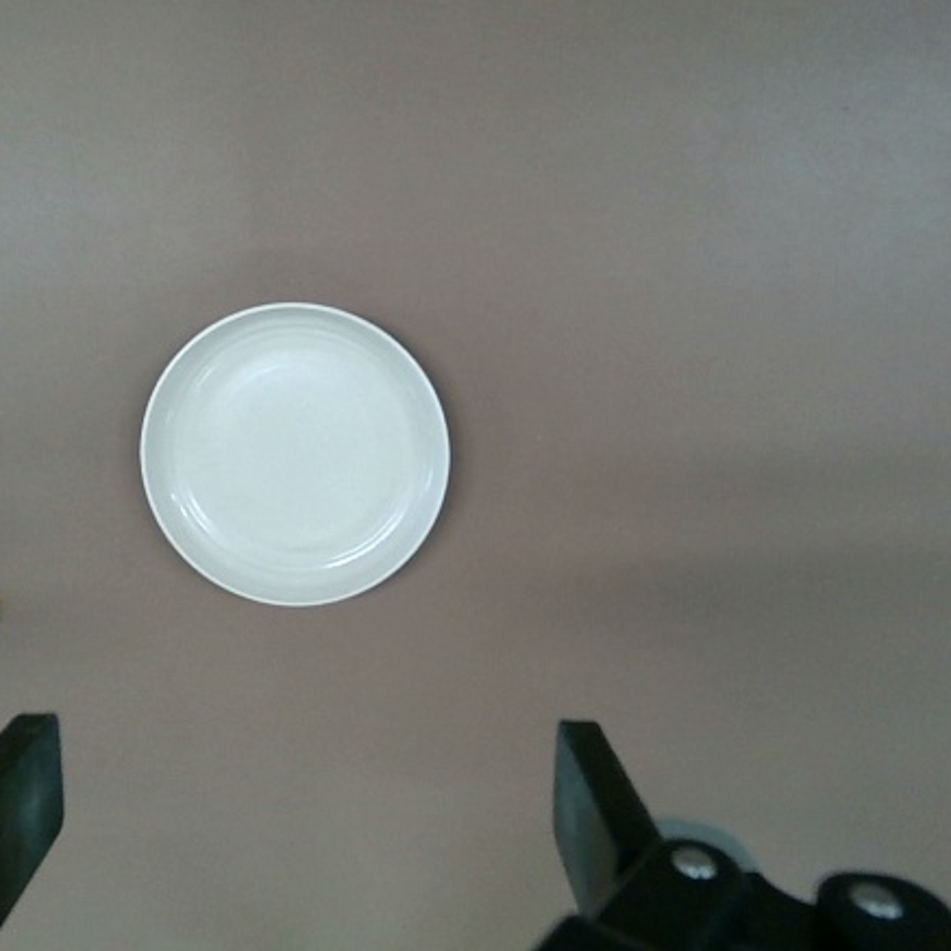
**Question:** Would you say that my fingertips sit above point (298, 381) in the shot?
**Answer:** no

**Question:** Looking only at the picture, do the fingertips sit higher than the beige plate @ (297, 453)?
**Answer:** no

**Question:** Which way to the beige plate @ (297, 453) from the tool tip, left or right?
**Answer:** left

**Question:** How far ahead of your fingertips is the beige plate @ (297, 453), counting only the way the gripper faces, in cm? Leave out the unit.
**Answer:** 39.9

